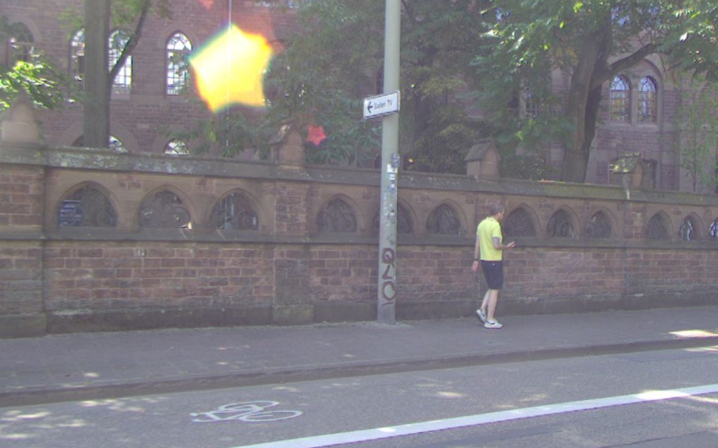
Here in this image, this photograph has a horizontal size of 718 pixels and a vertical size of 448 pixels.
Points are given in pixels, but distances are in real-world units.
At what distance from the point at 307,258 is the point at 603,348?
14.1ft

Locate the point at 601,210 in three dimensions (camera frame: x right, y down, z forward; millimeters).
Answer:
(4608, -233, 13780)

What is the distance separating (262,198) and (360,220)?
5.25 feet

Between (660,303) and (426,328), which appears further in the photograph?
(660,303)

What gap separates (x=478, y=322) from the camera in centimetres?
1088

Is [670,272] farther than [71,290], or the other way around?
[670,272]

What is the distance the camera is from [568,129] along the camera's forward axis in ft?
51.5

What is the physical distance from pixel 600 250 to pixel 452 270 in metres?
3.45

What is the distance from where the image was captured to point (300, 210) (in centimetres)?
1063

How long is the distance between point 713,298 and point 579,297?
11.7 feet

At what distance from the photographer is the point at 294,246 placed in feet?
34.8

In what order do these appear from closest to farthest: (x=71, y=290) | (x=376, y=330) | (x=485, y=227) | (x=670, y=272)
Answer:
(x=71, y=290) < (x=376, y=330) < (x=485, y=227) < (x=670, y=272)

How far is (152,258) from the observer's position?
9.73 m

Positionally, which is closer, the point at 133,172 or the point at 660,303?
the point at 133,172

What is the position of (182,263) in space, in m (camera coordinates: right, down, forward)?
(-2.34, 0.51, 9.91)

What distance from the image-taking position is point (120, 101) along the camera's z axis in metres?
28.0

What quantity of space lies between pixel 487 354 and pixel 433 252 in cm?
305

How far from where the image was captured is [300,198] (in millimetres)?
10601

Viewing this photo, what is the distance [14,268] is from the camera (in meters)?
8.86

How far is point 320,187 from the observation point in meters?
10.9

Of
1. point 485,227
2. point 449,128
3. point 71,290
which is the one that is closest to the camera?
point 71,290

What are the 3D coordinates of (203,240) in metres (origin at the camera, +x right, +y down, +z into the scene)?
(-2.09, 0.21, 10.00)

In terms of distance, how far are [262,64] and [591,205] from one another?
6.52 metres
